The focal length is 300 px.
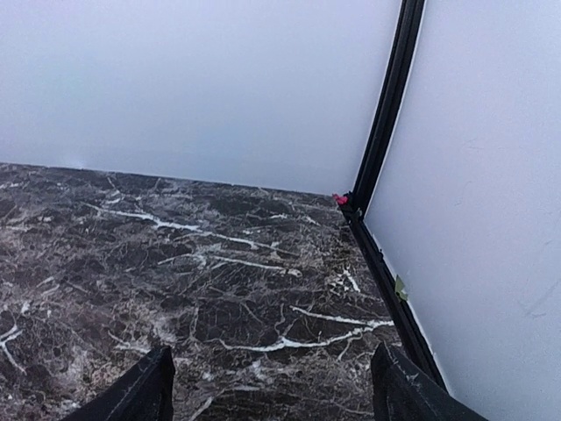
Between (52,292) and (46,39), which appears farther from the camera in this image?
(46,39)

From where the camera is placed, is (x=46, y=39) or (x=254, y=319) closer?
(x=254, y=319)

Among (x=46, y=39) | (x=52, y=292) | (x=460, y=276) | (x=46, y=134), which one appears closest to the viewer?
(x=52, y=292)

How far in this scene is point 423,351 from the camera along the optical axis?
11.98 inches

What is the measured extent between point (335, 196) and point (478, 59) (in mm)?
352

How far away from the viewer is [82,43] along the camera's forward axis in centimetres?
40.1

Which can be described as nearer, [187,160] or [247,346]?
[247,346]

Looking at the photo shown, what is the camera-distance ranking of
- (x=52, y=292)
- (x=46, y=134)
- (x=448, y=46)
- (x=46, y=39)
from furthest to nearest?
(x=46, y=134) > (x=46, y=39) > (x=448, y=46) > (x=52, y=292)

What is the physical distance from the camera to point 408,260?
1.356 ft

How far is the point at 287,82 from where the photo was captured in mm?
476

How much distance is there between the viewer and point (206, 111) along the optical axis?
19.35 inches

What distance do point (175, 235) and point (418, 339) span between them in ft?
1.116

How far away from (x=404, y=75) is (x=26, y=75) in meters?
0.711

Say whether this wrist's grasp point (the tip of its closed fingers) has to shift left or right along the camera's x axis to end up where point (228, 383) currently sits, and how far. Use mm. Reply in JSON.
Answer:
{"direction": "left", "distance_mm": 36}

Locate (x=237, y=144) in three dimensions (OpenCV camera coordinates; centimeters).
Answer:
(-6.3, -11.9, 52.5)

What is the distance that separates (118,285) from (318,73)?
0.438 m

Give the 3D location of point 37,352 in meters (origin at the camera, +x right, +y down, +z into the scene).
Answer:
(-0.206, 0.124, 0.187)

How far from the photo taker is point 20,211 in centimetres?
34.1

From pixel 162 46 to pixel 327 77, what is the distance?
285mm

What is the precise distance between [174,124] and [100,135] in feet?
0.498

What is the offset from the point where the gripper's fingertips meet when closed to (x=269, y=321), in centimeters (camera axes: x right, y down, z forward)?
(-0.3, 5.6, 18.7)

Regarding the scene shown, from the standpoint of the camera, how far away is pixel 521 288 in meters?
0.207

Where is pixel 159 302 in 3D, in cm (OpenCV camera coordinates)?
(-11.2, 9.0, 27.5)

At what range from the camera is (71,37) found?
0.391m

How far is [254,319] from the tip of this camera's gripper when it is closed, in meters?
0.195

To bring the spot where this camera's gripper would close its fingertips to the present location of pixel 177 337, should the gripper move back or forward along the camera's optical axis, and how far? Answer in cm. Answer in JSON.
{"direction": "forward", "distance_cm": 15.1}

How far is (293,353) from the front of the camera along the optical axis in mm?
253
